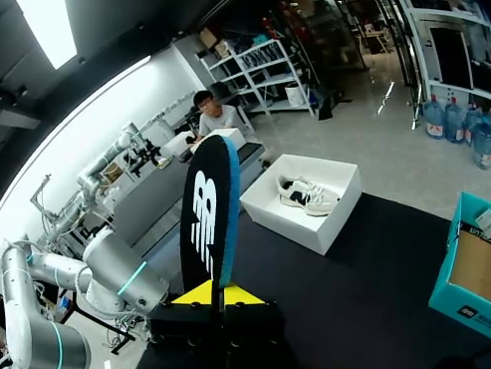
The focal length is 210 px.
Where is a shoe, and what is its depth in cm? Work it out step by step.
Location: (300, 192)
Edge pixels: (300, 208), (312, 181)
Span in pixels = sqrt((312 - 300)^2 + (208 - 181)^2) = 30 px
Actual span: about 11.3 cm
Depth = focal length * actual span / span in pixels = 210 * 11.3 / 30 = 79.1 cm
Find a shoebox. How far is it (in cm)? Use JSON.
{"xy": [314, 232], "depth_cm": 54.5}
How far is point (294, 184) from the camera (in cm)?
78.9
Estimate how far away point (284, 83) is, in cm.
357.5
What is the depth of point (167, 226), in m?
1.301
